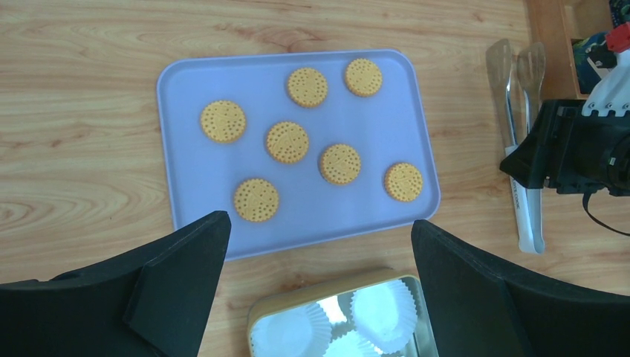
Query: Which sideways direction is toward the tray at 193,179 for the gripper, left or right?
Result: left
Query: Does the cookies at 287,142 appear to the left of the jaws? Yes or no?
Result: yes
